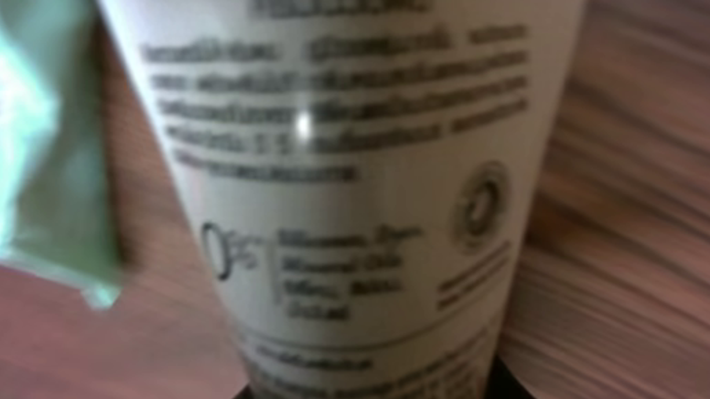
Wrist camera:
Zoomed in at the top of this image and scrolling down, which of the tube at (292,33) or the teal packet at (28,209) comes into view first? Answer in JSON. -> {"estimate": "the tube"}
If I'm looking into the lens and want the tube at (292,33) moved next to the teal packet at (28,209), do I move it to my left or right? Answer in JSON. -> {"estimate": "right"}
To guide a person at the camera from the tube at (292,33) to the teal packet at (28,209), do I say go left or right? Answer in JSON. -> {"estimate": "left"}
